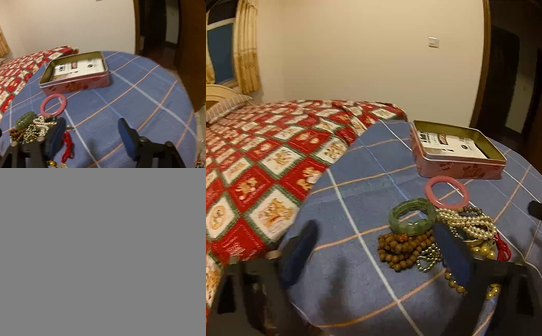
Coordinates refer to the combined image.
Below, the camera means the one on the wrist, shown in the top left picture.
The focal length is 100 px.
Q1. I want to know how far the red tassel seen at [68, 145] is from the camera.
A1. 0.143 metres

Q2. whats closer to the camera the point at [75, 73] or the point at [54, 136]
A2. the point at [54, 136]

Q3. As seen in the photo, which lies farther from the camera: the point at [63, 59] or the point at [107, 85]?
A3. the point at [63, 59]

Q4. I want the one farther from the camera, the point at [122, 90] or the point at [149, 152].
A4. the point at [122, 90]

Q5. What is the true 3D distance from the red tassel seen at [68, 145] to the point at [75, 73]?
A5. 0.236 metres

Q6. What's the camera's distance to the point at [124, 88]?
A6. 0.259 metres

